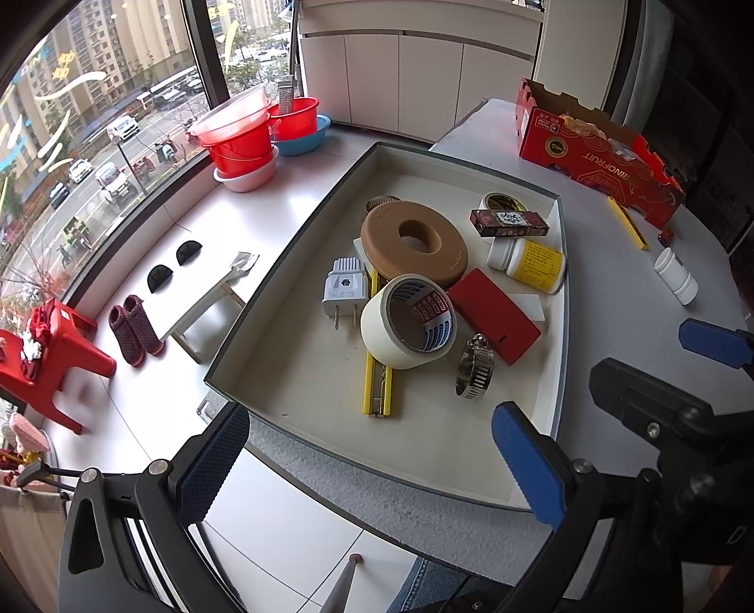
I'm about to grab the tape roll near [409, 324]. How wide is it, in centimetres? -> 5.7 centimetres
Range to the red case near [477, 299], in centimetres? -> 18.6 centimetres
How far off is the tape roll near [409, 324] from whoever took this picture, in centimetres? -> 19.5 centimetres
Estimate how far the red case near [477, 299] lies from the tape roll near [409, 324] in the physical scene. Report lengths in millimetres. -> 50 millimetres
